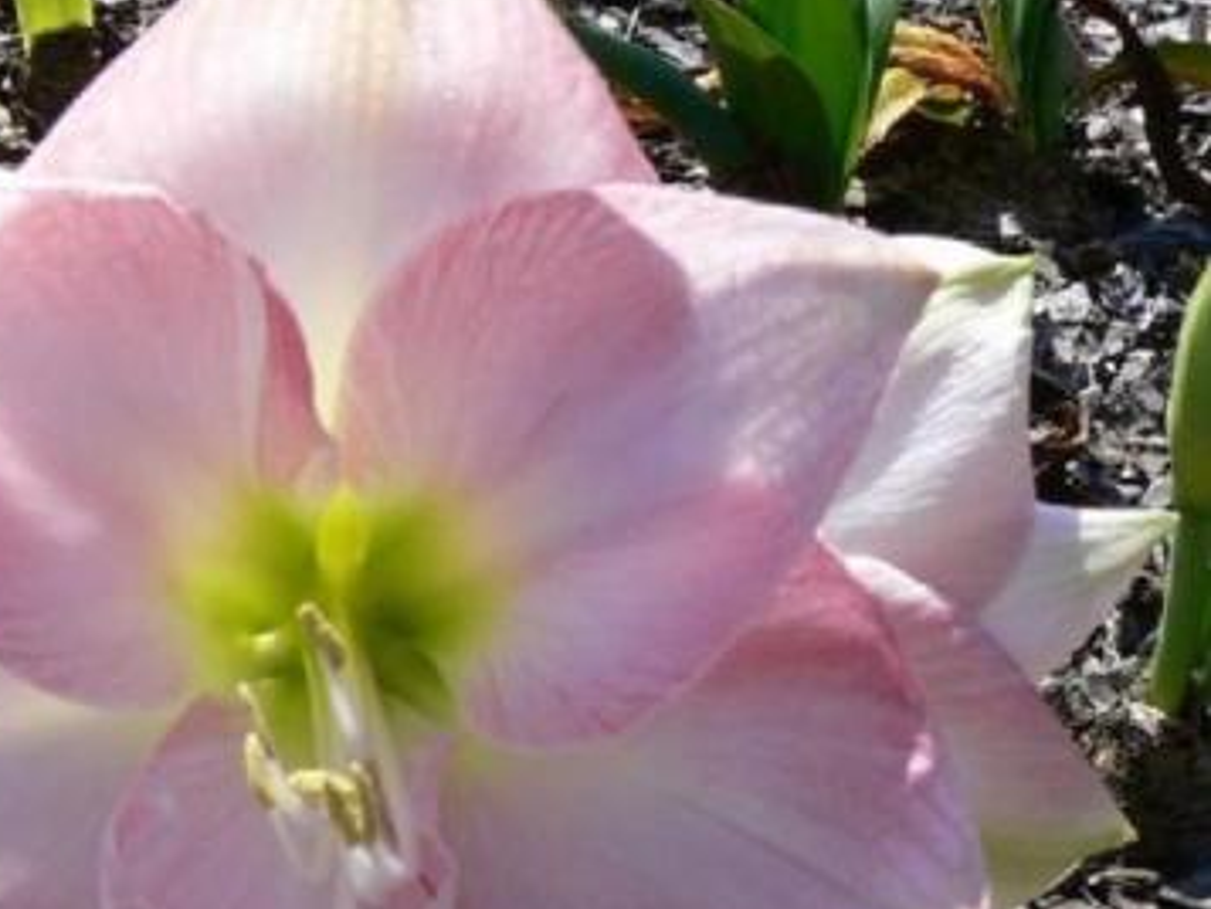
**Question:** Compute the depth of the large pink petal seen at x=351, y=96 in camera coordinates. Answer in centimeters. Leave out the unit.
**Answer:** 47.1

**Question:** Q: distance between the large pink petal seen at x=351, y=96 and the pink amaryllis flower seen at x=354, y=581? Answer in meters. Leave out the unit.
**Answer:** 0.063

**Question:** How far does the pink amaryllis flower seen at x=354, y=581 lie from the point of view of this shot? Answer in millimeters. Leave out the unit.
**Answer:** 499

